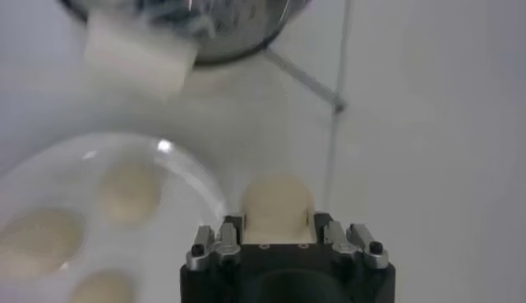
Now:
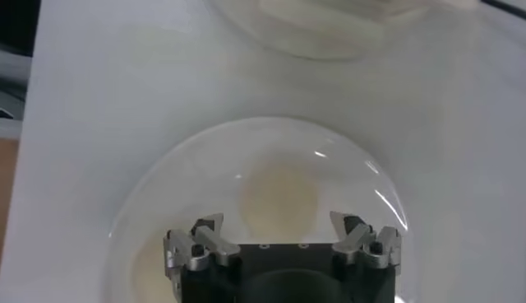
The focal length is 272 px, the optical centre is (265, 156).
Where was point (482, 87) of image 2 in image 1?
[297, 105]
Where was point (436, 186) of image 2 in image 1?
[263, 174]
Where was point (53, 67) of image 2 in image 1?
out of view
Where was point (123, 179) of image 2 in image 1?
out of view
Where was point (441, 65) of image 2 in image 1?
[268, 89]
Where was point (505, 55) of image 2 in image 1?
[313, 85]
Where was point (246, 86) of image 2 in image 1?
[112, 97]
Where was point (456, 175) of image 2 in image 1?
[278, 166]
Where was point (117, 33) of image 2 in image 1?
out of view
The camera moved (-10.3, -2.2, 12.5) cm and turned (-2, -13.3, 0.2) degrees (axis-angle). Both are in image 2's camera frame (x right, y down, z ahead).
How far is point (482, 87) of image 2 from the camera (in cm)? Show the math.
In image 1: (297, 105)
Lens distortion: small
With the camera's turn undone = (297, 105) rotated by (2, 13.3, -0.2) degrees = (364, 92)
Shift in x = 364 - 482 = -118 px
Pixels from centre = 364 - 265 = 99 px
Depth = (focal length · move right - pixels from centre · move ahead) / shift = (272 · (-10.3) - 99 · 12.5) / (-118) = (-2801.6 - 1237.5) / (-118) = -4039.1 / (-118) = 34.2 cm
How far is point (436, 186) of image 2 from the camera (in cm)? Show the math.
In image 1: (263, 174)
Lens distortion: small
With the camera's turn undone = (263, 174) rotated by (2, 13.3, -0.2) degrees = (327, 165)
Shift in x = 327 - 436 = -109 px
Pixels from centre = 327 - 265 = 62 px
Depth = (focal length · move right - pixels from centre · move ahead) / shift = (272 · (-10.3) - 62 · 12.5) / (-109) = (-2801.6 - 775) / (-109) = -3576.6 / (-109) = 32.8 cm
